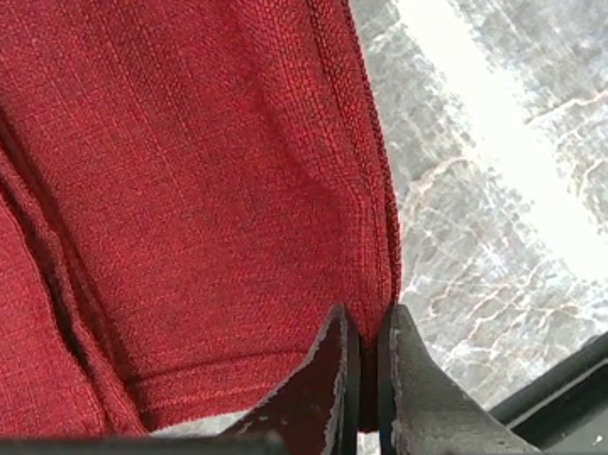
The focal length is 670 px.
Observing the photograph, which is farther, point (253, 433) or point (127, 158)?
point (127, 158)

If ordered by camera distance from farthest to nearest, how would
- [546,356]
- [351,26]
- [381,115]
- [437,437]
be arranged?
1. [546,356]
2. [381,115]
3. [351,26]
4. [437,437]

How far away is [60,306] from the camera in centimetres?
18.7

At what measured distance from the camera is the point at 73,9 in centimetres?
16.7

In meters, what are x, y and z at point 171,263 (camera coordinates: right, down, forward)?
(-0.035, 0.010, 0.184)

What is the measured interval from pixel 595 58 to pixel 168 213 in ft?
0.40

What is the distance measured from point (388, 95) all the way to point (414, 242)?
0.04 meters

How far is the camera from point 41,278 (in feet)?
0.61

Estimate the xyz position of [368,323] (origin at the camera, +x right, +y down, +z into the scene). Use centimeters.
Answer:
(1.4, 2.1, 14.3)

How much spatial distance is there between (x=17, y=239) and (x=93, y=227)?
0.02 metres

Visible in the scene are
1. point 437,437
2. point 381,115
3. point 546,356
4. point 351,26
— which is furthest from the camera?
point 546,356

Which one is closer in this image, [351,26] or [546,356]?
[351,26]

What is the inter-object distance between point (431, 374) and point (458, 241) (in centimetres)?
9.1

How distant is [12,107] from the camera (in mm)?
174

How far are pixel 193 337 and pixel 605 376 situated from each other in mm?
128

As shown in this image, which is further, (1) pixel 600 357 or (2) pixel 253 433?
(1) pixel 600 357

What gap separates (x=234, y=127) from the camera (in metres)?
0.17

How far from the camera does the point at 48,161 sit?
0.583 feet

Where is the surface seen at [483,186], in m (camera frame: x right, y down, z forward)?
(0.051, -0.012, 0.184)

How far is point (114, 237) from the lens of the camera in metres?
0.18

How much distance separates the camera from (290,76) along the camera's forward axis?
6.14 inches

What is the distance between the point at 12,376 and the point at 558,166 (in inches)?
6.41

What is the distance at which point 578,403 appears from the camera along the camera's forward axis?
0.20 m
